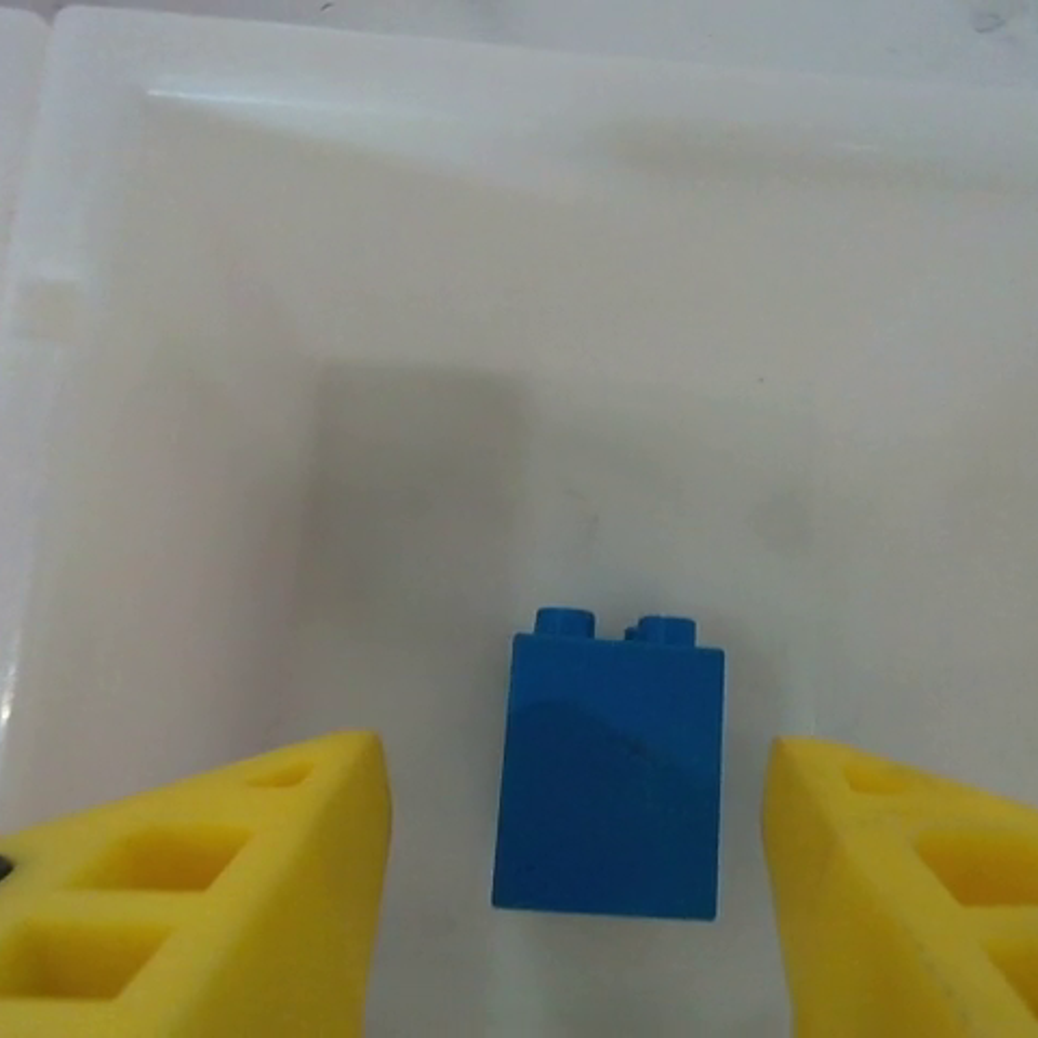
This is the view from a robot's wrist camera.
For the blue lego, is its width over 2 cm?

Yep

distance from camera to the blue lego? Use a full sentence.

In camera coordinates, the blue lego has a depth of 12.0 cm.

